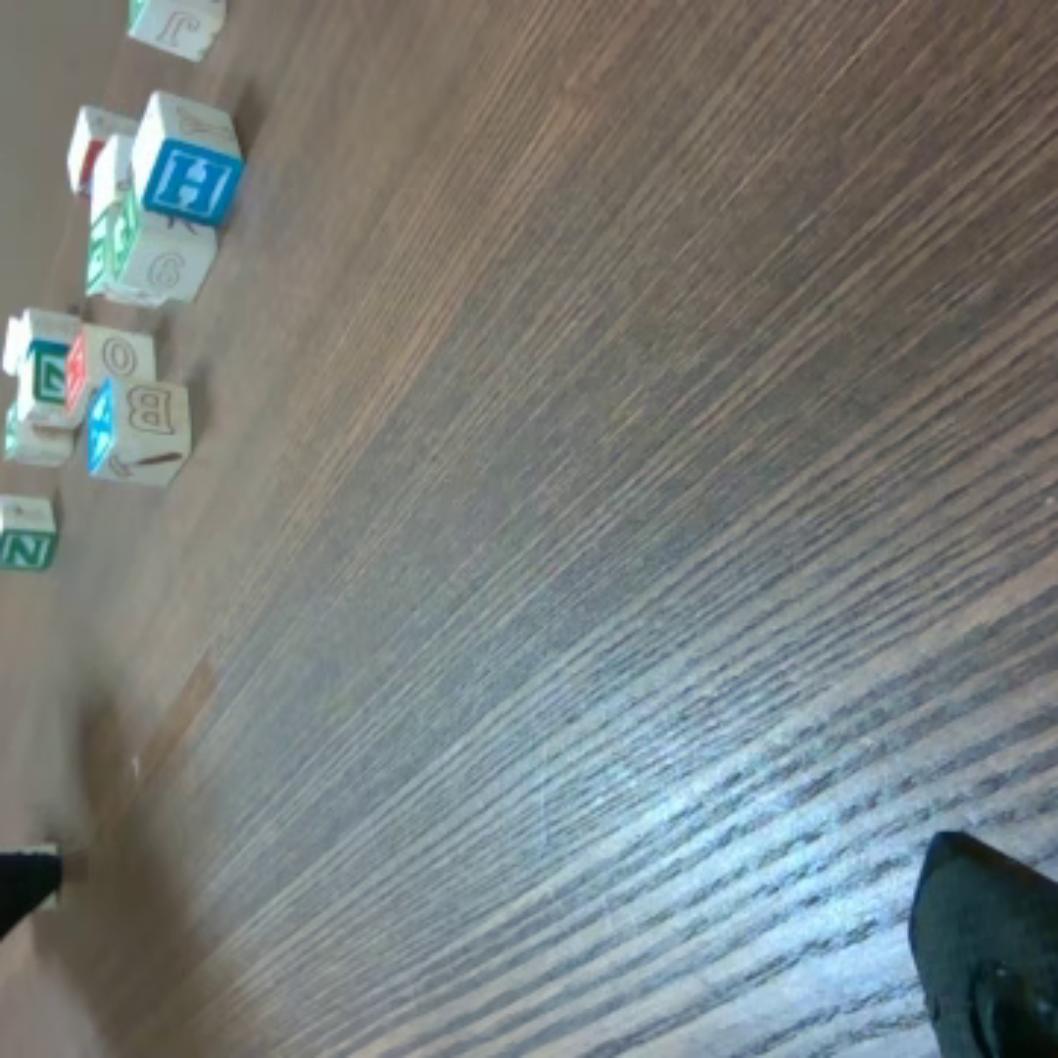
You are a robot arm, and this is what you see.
Operator: With y growing downward, would a filter keeping objects whose y is smaller than the y of the horse cube at (133, 430) keep the blue-faced cube at (186, 151)?
Robot: yes
Operator: Would the horse cube at (133, 430) be on the left or right hand side of a person facing the camera head-on?
Robot: right
Operator: If the photo were rotated a quarter turn counterclockwise, would the horse cube at (133, 430) end up nearer the bottom or top?
Robot: bottom
Operator: Sweeping your gaze up the frame from its lower edge, which would you notice first, the blue-faced cube at (186, 151) or the horse cube at (133, 430)?
Robot: the horse cube
